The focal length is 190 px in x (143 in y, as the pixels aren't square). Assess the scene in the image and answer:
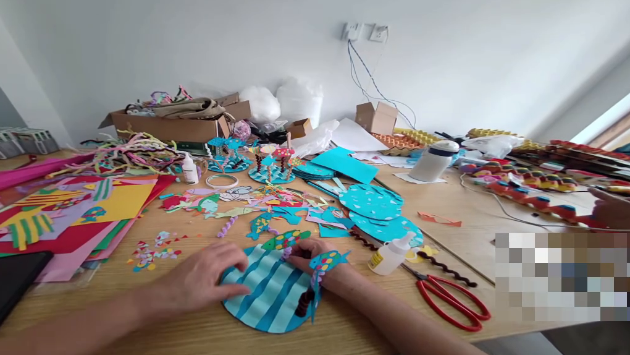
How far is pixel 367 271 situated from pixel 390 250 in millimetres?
69

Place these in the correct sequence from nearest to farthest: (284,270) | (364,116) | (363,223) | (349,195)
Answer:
1. (284,270)
2. (363,223)
3. (349,195)
4. (364,116)

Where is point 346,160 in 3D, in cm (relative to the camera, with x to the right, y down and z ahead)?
(11.0, -8.5, 78.8)

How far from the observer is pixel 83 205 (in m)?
0.296

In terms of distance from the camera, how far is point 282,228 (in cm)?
38.7

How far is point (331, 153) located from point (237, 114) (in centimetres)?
48.0

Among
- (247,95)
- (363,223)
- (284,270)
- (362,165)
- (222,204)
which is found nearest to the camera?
(284,270)

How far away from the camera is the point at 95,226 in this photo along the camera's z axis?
10.35 inches

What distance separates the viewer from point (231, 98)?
948 mm

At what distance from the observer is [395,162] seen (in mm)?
957

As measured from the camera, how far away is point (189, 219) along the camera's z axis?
346 mm

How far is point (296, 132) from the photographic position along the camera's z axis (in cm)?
91.7

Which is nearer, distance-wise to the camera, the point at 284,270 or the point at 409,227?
the point at 284,270

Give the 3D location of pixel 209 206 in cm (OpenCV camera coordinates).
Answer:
(-23.6, 8.7, 39.3)

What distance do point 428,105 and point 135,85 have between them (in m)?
1.813

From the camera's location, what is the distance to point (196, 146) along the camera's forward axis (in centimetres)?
62.2

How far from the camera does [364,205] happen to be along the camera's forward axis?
0.522m

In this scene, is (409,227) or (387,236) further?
(409,227)

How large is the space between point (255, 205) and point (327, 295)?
258 millimetres

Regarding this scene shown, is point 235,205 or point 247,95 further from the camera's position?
point 247,95

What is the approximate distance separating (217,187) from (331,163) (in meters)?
0.417

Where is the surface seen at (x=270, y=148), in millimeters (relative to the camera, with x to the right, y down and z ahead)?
(-152, -129, 635)

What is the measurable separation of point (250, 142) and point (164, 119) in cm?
37.1
